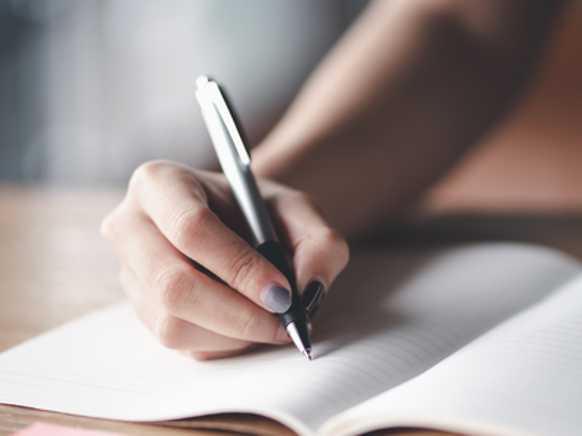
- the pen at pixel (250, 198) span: 14.0 cm
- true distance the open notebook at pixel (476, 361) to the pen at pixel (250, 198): 15.0 cm
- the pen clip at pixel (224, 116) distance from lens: 59.2 cm
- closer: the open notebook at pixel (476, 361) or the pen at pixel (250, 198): the open notebook
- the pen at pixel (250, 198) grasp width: 1.0 cm
